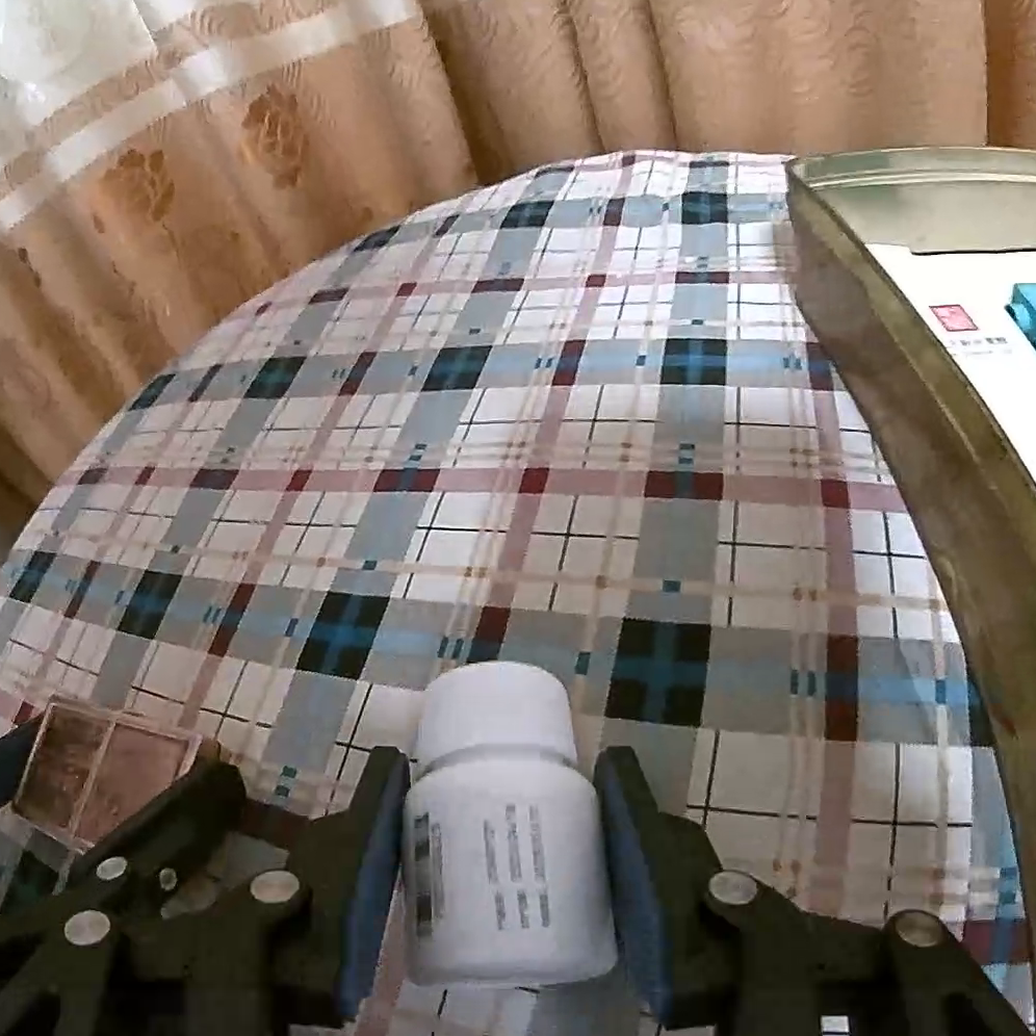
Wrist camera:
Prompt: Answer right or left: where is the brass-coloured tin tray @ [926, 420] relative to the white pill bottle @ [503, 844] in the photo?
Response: right

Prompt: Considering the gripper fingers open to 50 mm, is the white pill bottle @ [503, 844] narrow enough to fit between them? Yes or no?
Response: Yes

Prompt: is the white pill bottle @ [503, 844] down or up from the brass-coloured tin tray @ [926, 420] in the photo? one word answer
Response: down

